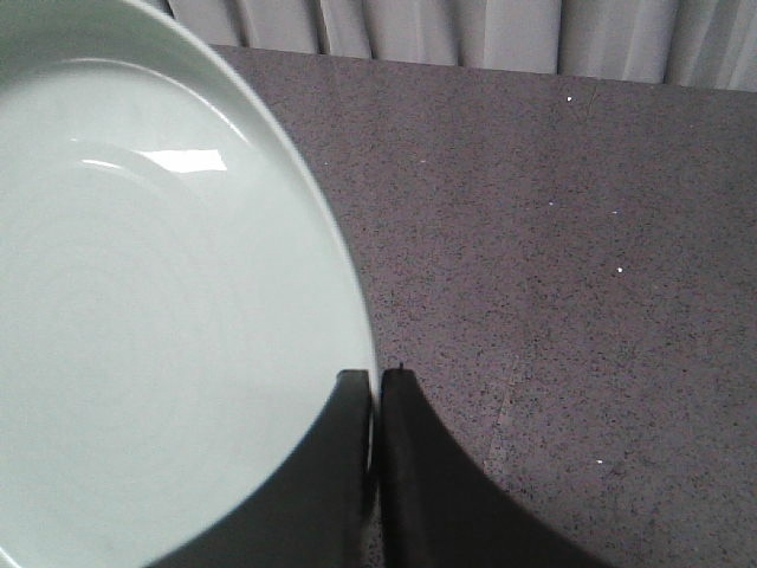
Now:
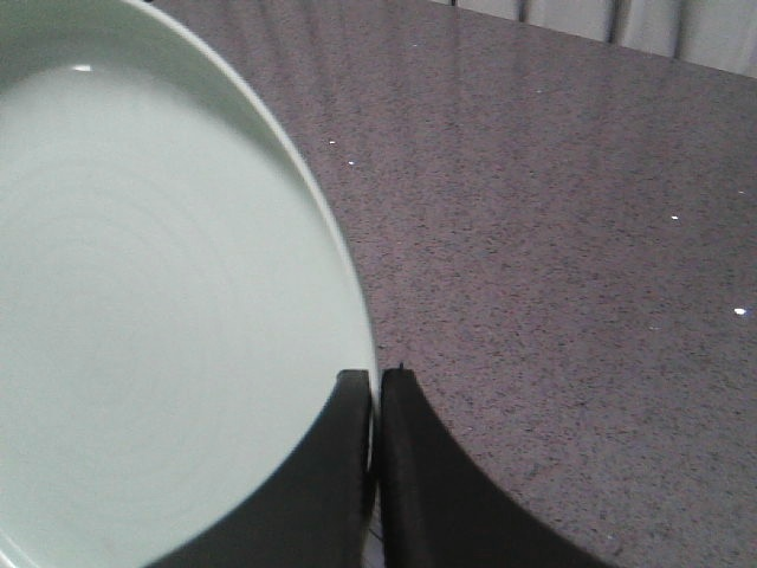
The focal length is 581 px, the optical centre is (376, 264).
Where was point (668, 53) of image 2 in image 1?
[365, 56]
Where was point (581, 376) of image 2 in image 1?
hidden
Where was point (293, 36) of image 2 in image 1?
hidden
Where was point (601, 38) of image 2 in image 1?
[310, 52]
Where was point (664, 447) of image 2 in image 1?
hidden
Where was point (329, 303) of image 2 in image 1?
moved
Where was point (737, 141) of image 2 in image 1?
[419, 119]
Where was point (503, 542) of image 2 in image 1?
on the gripper
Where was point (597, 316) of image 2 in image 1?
hidden
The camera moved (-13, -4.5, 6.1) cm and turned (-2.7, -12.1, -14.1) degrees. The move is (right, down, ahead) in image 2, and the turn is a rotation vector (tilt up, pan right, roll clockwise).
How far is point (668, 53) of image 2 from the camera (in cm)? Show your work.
Same point in image 1: (365, 56)
Lens distortion: small
With the camera's turn undone = (365, 56) rotated by (2.7, 12.1, 14.1) degrees = (546, 38)
Disparity in x = 546 - 668 = -122 px
Pixels from centre = 546 - 376 = 170 px
Depth = (focal length * move right - pixels from centre * move ahead) / disparity = (581 * (-13) - 170 * 6.1) / (-122) = (-7553 - 1037) / (-122) = -8590 / (-122) = 70.4 cm
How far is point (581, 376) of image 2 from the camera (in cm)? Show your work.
Same point in image 1: hidden, so can't triangulate
Depth ≈ 44.2 cm
